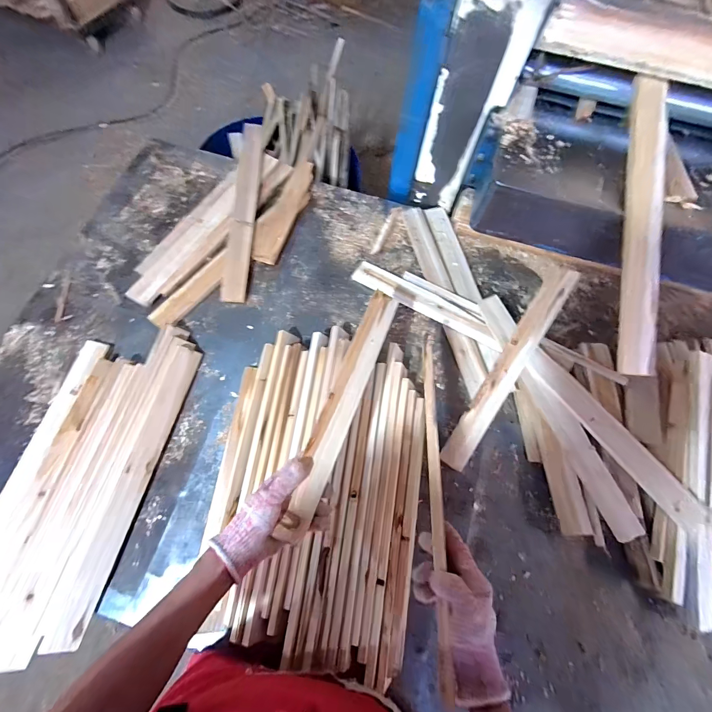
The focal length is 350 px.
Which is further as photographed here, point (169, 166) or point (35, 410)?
point (169, 166)

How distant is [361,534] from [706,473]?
1.952 ft

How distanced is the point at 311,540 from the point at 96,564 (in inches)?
13.86

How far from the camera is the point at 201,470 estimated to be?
25.70 inches

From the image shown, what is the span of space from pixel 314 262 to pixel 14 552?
0.75 metres

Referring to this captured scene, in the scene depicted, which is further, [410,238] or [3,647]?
[410,238]

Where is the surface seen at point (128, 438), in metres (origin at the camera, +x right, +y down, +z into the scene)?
(-0.414, 0.150, 0.633)

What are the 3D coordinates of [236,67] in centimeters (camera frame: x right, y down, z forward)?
(-59.8, -144.1, 173.9)

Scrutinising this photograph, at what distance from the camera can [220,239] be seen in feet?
2.63

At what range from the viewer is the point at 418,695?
1.799 feet

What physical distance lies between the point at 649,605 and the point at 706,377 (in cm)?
41.0

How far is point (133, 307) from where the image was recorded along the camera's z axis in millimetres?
755

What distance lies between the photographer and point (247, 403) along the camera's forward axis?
67.4 centimetres

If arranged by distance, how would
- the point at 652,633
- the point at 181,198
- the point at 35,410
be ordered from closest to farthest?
the point at 652,633 → the point at 35,410 → the point at 181,198

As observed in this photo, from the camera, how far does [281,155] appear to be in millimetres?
1242

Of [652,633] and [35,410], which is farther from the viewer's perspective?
[35,410]

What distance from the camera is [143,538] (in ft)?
2.00

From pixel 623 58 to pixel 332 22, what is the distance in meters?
2.09

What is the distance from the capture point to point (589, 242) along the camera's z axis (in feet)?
2.09

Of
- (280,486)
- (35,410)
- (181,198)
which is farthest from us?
(181,198)

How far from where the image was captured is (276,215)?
2.750ft

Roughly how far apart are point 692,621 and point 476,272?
731 millimetres

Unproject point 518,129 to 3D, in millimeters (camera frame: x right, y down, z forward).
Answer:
(296, -413, 633)
